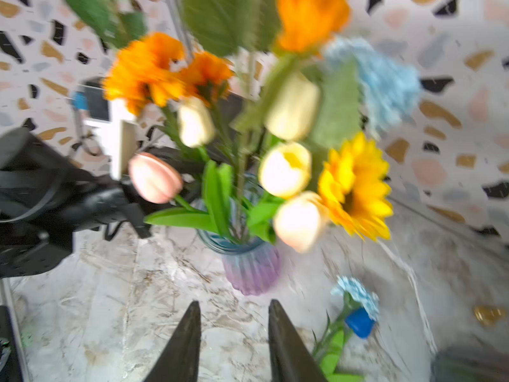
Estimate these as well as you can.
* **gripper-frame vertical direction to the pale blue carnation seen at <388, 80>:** Up.
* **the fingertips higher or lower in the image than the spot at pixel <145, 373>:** Higher.
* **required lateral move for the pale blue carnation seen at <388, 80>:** Right.
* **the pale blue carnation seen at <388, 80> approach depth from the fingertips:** 0.083 m.
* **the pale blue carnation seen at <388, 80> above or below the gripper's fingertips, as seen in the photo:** Above.
